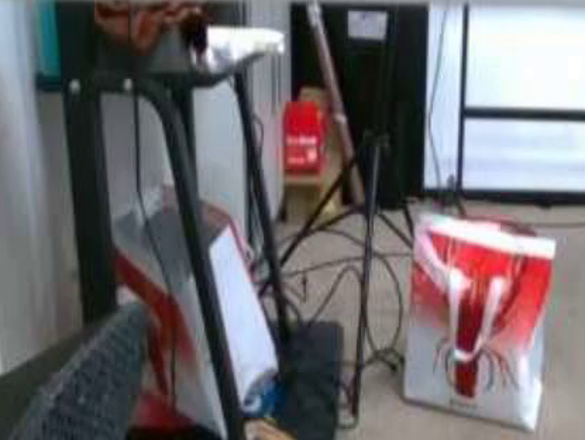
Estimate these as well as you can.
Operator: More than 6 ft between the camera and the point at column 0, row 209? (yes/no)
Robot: no
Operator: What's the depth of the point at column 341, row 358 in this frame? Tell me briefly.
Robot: In this image, the depth of the point at column 341, row 358 is roughly 4.7 ft.
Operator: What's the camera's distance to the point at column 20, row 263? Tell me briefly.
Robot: In camera coordinates, the point at column 20, row 263 has a depth of 3.2 ft.
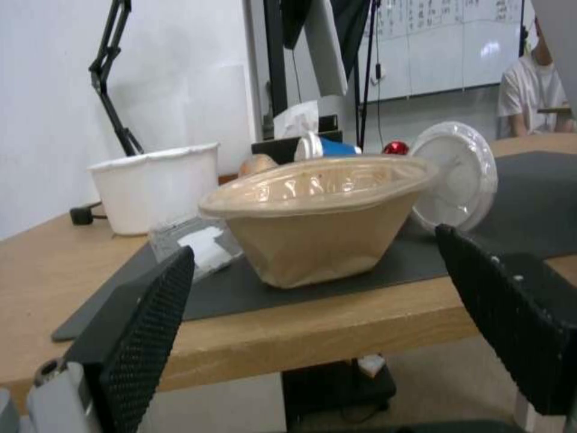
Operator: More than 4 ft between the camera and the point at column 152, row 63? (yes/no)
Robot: no
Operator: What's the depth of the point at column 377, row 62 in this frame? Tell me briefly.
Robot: In this image, the depth of the point at column 377, row 62 is roughly 7.9 ft.
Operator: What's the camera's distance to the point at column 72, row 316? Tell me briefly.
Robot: In camera coordinates, the point at column 72, row 316 has a depth of 0.8 ft.
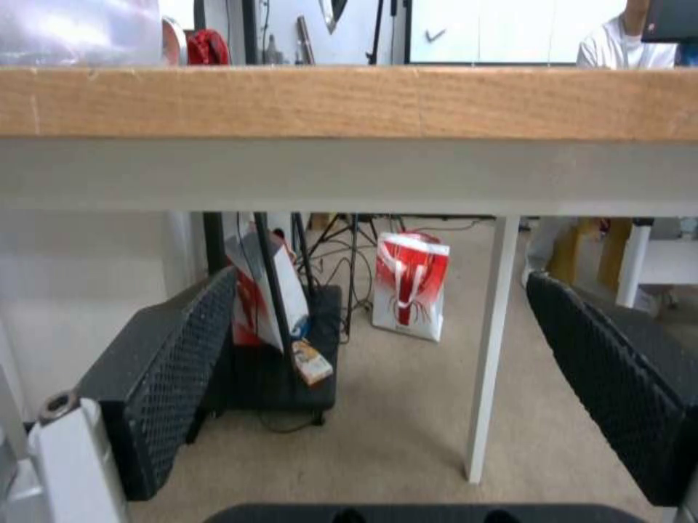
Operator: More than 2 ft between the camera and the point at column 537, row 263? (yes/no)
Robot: yes
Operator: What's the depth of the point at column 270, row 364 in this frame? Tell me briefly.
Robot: In this image, the depth of the point at column 270, row 364 is roughly 3.8 ft.
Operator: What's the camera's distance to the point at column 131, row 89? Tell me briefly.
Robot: In camera coordinates, the point at column 131, row 89 has a depth of 0.4 ft.
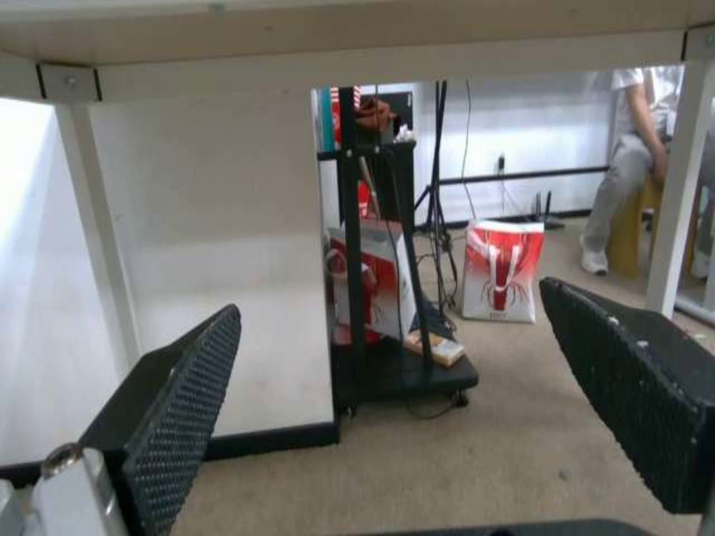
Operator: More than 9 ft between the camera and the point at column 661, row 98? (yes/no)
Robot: no
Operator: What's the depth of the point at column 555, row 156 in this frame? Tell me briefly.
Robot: In this image, the depth of the point at column 555, row 156 is roughly 9.6 ft.
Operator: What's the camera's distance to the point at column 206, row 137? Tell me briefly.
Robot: In camera coordinates, the point at column 206, row 137 has a depth of 2.5 ft.
